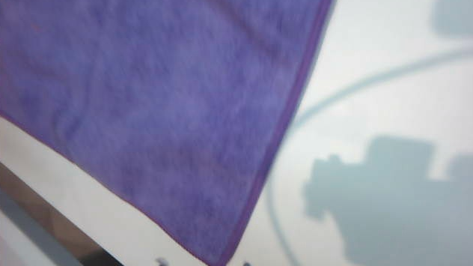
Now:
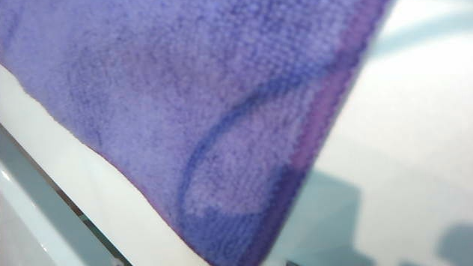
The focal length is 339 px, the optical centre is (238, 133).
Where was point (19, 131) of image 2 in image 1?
[49, 189]
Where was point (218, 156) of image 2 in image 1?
[210, 201]
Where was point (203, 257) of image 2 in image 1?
[198, 259]
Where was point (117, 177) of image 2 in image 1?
[138, 218]
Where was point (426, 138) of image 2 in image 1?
[296, 191]
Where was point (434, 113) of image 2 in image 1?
[298, 181]
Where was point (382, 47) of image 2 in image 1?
[280, 157]
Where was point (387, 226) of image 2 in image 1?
[286, 228]
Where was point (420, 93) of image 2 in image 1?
[293, 174]
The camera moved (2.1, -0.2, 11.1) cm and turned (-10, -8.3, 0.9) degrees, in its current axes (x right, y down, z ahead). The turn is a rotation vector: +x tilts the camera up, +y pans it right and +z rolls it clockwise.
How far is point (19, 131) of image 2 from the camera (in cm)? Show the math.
In image 1: (49, 189)
Lens distortion: small
Without the rotation = (49, 189) rotated by (10, 8.3, -0.9) degrees = (111, 130)
Parallax in x = 111 - 19 = 92 px
Pixels from centre = 111 - 238 = -127 px
Depth = (focal length * move right - pixels from centre * move ahead) / parallax = (339 * 2.1 - (-127) * 11.1) / 92 = (711.9 - (-1409.7)) / 92 = 2121.6 / 92 = 23.1 cm
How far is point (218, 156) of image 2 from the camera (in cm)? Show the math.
In image 1: (210, 201)
Lens distortion: small
Without the rotation = (210, 201) rotated by (10, 8.3, -0.9) degrees = (260, 141)
Parallax in x = 260 - 218 = 42 px
Pixels from centre = 260 - 238 = 22 px
Depth = (focal length * move right - pixels from centre * move ahead) / parallax = (339 * 2.1 - 22 * 11.1) / 42 = (711.9 - 244.2) / 42 = 467.7 / 42 = 11.1 cm
